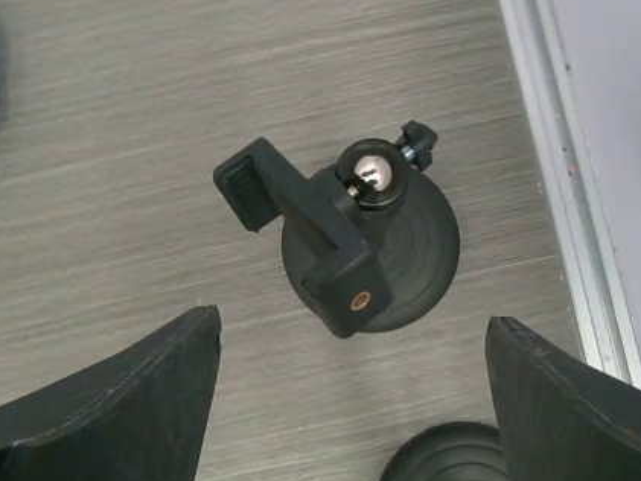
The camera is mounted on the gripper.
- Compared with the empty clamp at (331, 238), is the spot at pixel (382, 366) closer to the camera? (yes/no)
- no
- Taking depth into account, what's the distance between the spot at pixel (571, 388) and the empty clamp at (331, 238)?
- about 104 mm
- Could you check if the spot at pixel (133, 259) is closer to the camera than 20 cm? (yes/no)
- no
